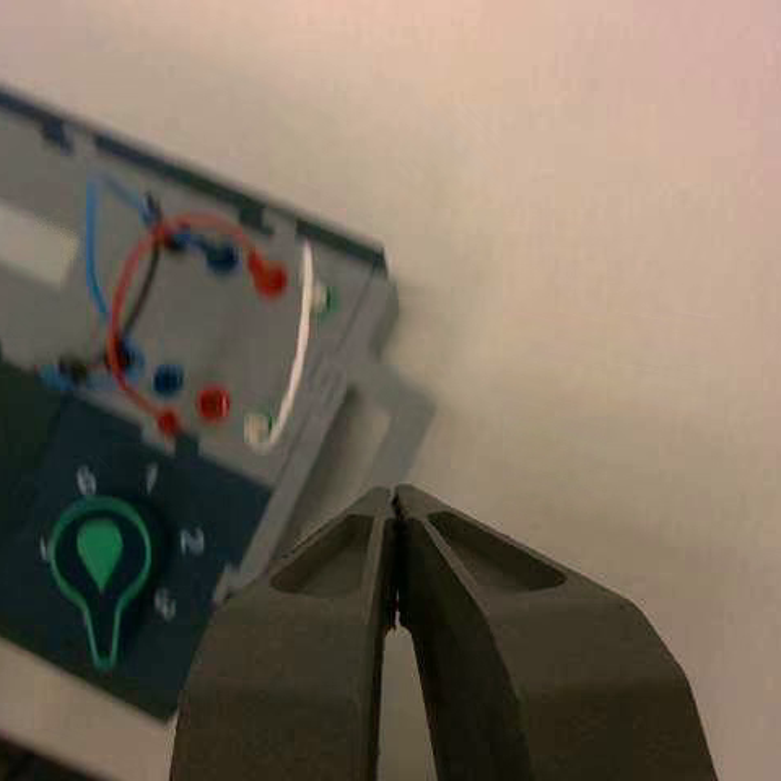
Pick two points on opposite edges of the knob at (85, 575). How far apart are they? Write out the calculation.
Actual size ≈ 3.7 cm
Endpoints: (49, 561), (136, 595)
Size in the image = √((136 − 49)² + (595 − 561)²) = 93 px
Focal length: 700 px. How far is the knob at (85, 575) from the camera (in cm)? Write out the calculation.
Depth = focal length × actual size ÷ size in the image = 700 × 3.7 ÷ 93 = 27.8 cm
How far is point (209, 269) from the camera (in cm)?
29.2
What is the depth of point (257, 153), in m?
0.381
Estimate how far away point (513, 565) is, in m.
0.096
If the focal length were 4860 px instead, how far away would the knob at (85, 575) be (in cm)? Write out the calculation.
Depth = focal length × actual size ÷ size in the image = 4860 × 3.7 ÷ 93 = 193.4 cm
